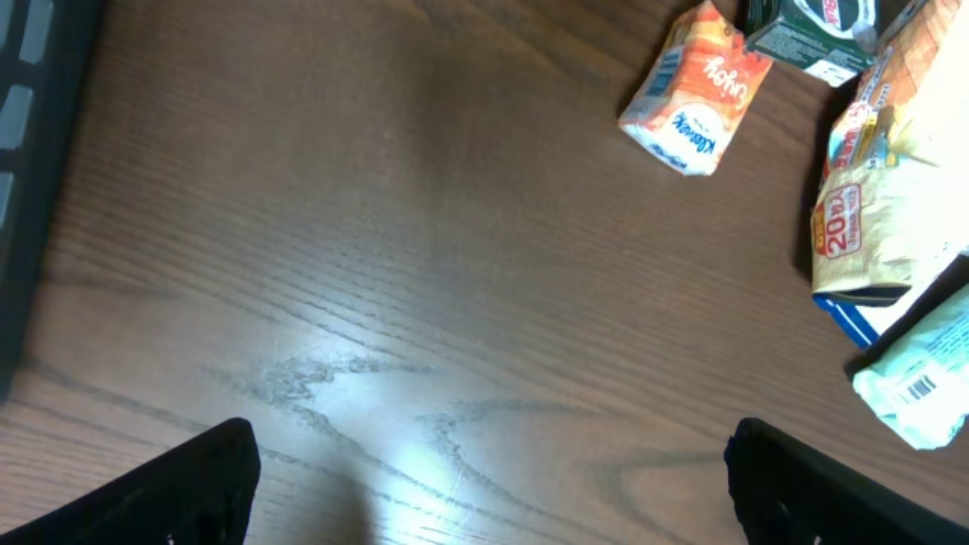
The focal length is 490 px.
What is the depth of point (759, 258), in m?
0.300
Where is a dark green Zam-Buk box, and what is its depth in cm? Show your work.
Location: (809, 32)
Edge pixels: (747, 43), (875, 43)
Size in pixels = 875 - 747 = 128 px
True size ≈ 6.1 cm
Depth = focal length * true size / size in pixels = 490 * 6.1 / 128 = 23.4 cm
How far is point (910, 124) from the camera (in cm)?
24.9
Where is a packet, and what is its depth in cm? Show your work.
Location: (685, 112)
Edge pixels: (654, 63), (744, 114)
Size in pixels = sqrt((744 - 654)^2 + (114 - 63)^2) = 103 px
True size ≈ 5.3 cm
Depth = focal length * true size / size in pixels = 490 * 5.3 / 103 = 25.2 cm
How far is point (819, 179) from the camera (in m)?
0.297
